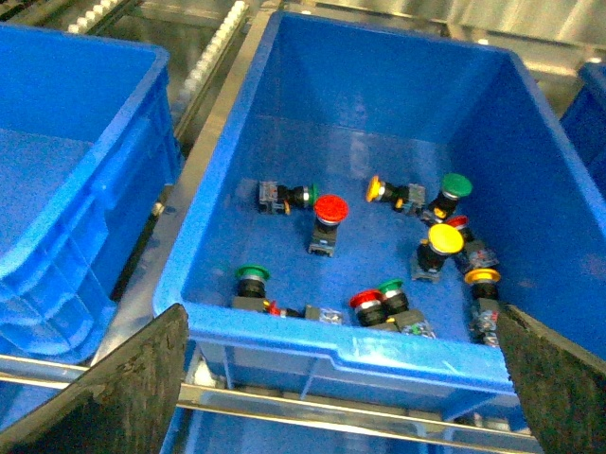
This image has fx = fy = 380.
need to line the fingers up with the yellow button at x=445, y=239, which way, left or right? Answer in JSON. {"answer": "right"}
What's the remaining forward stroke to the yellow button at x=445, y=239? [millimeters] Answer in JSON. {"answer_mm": 275}
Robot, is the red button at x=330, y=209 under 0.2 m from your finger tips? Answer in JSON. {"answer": false}
